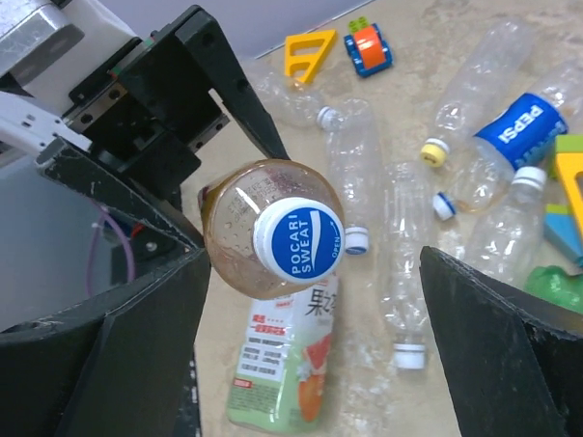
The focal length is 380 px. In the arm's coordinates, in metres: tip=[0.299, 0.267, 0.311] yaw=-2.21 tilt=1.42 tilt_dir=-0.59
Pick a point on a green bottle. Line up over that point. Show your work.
Green bottle: pixel (577, 292)
Going straight down, the gripper lands at: (312, 256)
Gap right in the picture ~ 0.156 m
Gap up in the picture ~ 0.040 m (measured parallel to the ground, though from here the point appears below the landing spot)
Picture right, in the arm's axes = (cos(yaw), sin(yaw)) = (cos(-2.21), sin(-2.21)) = (-0.597, -0.803)
Picture up, in the arm's axes = (-sin(yaw), cos(yaw)) = (0.803, -0.597)
Move = gap right * picture right + gap up * picture up = 0.156 * (-0.597, -0.803) + 0.040 * (0.803, -0.597) = (-0.061, -0.149) m
Target = tip + move = (0.299, 0.267) + (-0.061, -0.149) = (0.238, 0.118) m
Distance to move = sqrt((-0.061)**2 + (-0.149)**2) = 0.161 m
Lined up before moving (within 0.02 m)? 0.161 >= 0.02, so no
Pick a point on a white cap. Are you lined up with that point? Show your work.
White cap: pixel (445, 209)
Going straight down, the gripper lands at: (312, 256)
Gap right in the picture ~ 0.067 m
Gap up in the picture ~ 0.156 m
Picture right, in the arm's axes = (cos(yaw), sin(yaw)) = (cos(-2.21), sin(-2.21)) = (-0.597, -0.803)
Picture up, in the arm's axes = (-sin(yaw), cos(yaw)) = (0.803, -0.597)
Move = gap right * picture right + gap up * picture up = 0.067 * (-0.597, -0.803) + 0.156 * (0.803, -0.597) = (0.085, -0.147) m
Target = tip + move = (0.299, 0.267) + (0.085, -0.147) = (0.384, 0.120) m
Distance to move = sqrt(0.085**2 + (-0.147)**2) = 0.170 m
Lined up (within 0.02 m)? 0.170 >= 0.02, so no
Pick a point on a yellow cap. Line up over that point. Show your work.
Yellow cap: pixel (434, 154)
Going straight down, the gripper lands at: (312, 256)
Gap right in the picture ~ 0.067 m
Gap up in the picture ~ 0.219 m
Picture right, in the arm's axes = (cos(yaw), sin(yaw)) = (cos(-2.21), sin(-2.21)) = (-0.597, -0.803)
Picture up, in the arm's axes = (-sin(yaw), cos(yaw)) = (0.803, -0.597)
Move = gap right * picture right + gap up * picture up = 0.067 * (-0.597, -0.803) + 0.219 * (0.803, -0.597) = (0.136, -0.185) m
Target = tip + move = (0.299, 0.267) + (0.136, -0.185) = (0.435, 0.082) m
Distance to move = sqrt(0.136**2 + (-0.185)**2) = 0.230 m
Lined up before moving (within 0.02 m)? 0.230 >= 0.02, so no
